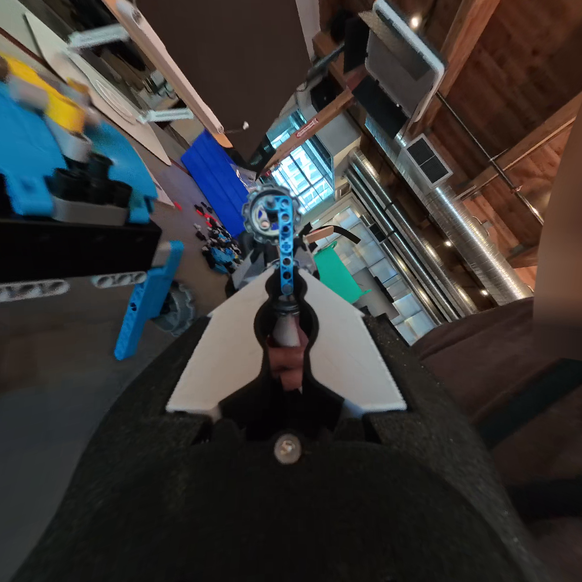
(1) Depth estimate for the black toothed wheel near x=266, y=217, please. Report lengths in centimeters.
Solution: ~13.8cm
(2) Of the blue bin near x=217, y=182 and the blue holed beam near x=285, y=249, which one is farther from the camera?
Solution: the blue bin
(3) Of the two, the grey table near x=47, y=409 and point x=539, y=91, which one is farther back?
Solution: point x=539, y=91
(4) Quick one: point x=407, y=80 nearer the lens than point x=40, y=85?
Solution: no
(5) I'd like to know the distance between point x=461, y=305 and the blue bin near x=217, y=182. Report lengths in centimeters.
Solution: ~552.8cm
